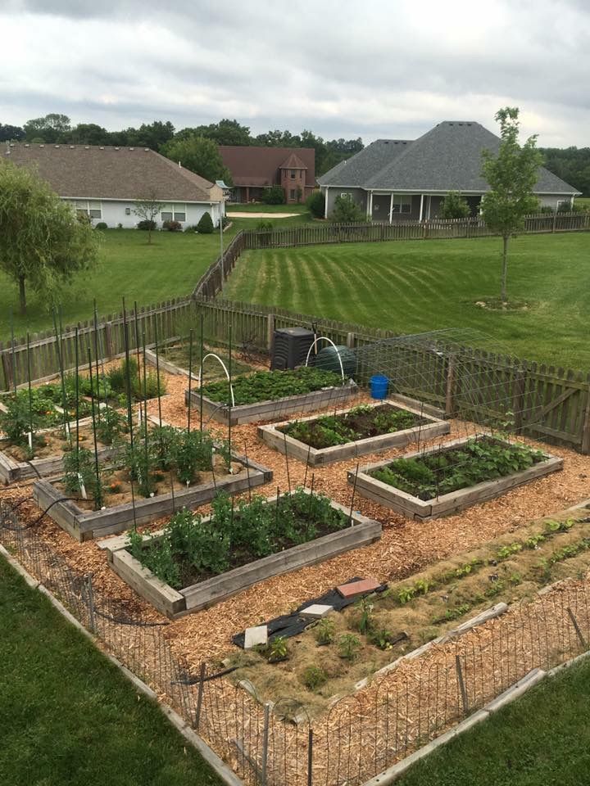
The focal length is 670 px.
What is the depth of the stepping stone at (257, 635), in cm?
587.5
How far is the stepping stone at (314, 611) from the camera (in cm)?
624.6
